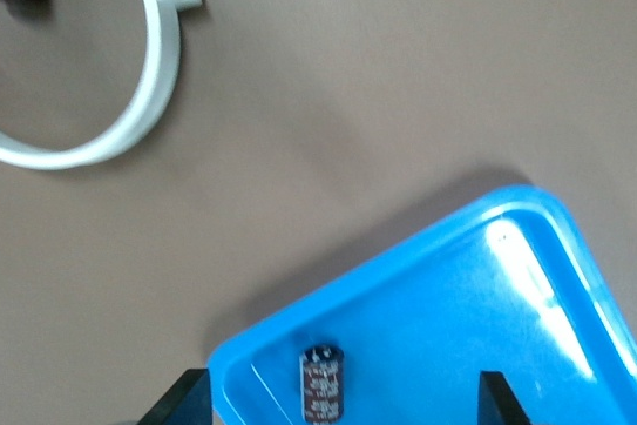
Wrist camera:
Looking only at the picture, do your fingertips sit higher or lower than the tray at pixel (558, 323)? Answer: Lower
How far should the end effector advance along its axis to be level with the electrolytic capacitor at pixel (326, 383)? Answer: Around 12.9 centimetres
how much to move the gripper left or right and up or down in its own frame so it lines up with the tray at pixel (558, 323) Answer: Right 13.9 centimetres; down 2.1 centimetres
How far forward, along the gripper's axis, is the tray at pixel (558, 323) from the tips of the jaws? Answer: Around 15.0 centimetres
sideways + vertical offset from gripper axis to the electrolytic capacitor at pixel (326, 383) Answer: Left 2.0 centimetres; down 5.4 centimetres
